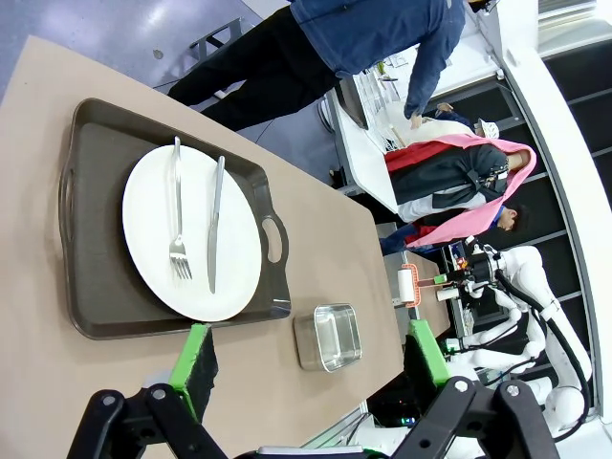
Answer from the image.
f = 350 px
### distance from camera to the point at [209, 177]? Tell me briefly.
0.524 metres.

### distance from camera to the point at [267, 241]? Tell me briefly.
0.637 metres.

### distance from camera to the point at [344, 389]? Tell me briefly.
0.723 metres.

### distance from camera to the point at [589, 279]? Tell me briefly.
3.177 metres.

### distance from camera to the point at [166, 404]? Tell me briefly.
0.090 metres.

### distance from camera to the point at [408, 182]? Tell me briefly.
1.952 metres.

